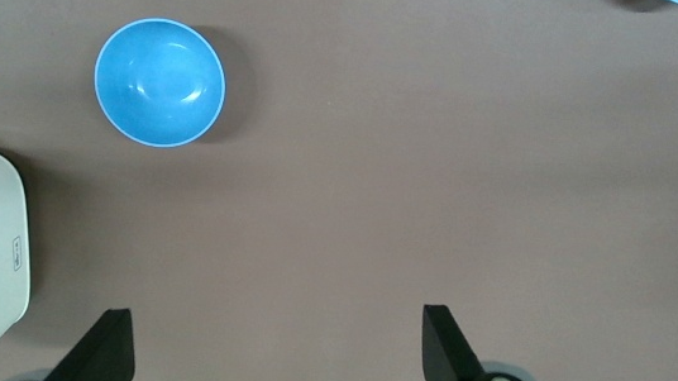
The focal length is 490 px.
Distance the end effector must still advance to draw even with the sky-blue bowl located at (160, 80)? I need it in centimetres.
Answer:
39.5
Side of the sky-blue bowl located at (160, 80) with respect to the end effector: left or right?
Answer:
left
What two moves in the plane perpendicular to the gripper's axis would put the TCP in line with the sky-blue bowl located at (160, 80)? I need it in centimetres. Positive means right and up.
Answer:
[-16.1, 8.5]
